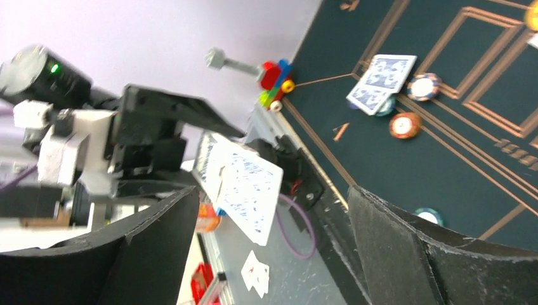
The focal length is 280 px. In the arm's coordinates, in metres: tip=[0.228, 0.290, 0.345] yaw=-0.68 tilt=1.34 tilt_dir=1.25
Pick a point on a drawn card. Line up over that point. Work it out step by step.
Drawn card: pixel (386, 75)
Where the gripper would land: (498, 229)
Offset right in the picture ≈ -0.094 m
Offset up in the picture ≈ 0.258 m
Picture right, in the arm's axes = (cos(yaw), sin(yaw)) = (cos(-0.68), sin(-0.68)) = (0.778, -0.629)
Picture up, in the arm's axes = (-sin(yaw), cos(yaw)) = (0.629, 0.778)
Move = offset right × picture right + offset up × picture up = -0.094 × (0.778, -0.629) + 0.258 × (0.629, 0.778) = (0.089, 0.260) m
New position = tip + move = (0.228, 0.290) + (0.089, 0.260) = (0.317, 0.550) m
Distance to move = √(0.089² + 0.260²) = 0.275 m
Lined up to begin with (within 0.02 m)? 0.275 ≥ 0.02, so no
